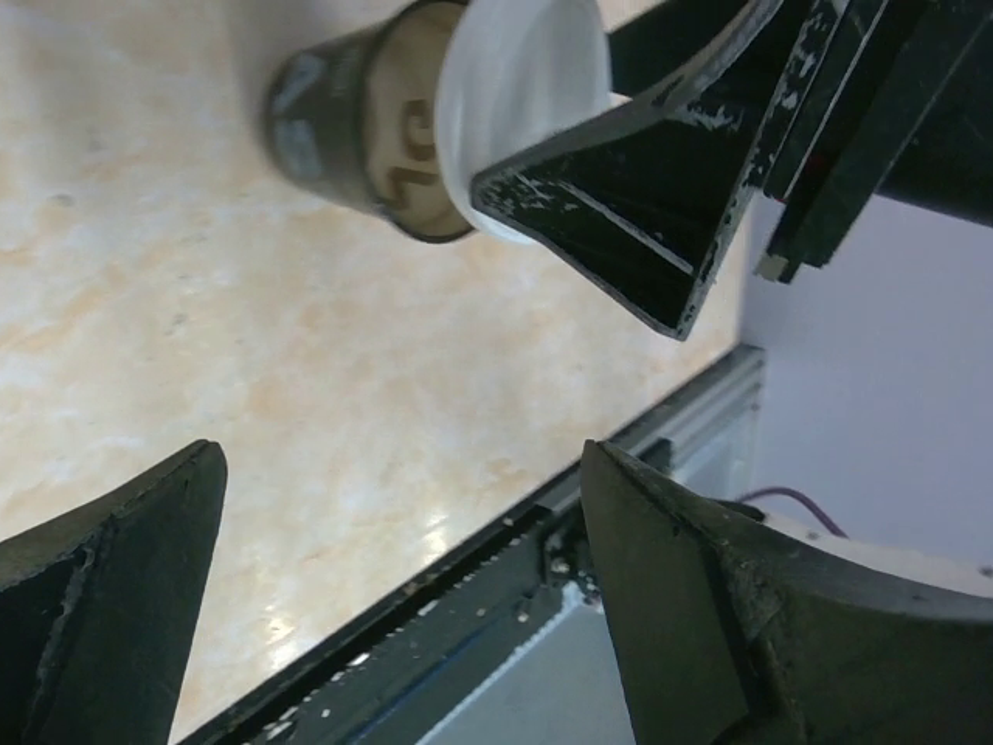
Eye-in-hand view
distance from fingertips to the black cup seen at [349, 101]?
5.6in
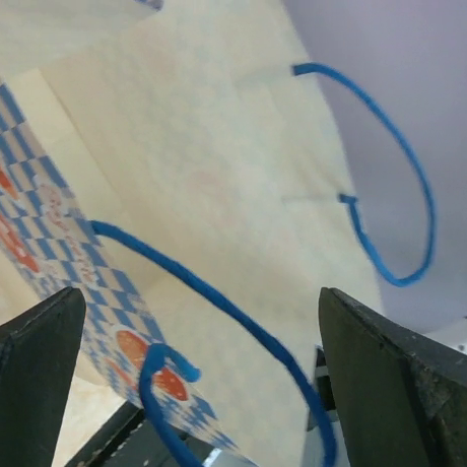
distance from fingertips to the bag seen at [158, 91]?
8.0in
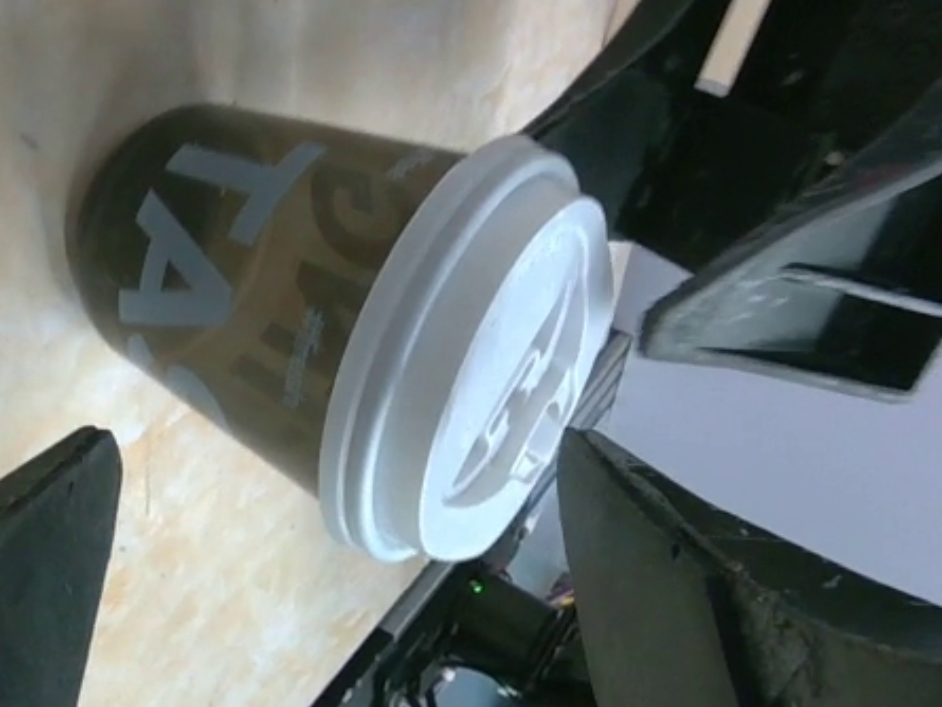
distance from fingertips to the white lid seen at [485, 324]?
1.3in
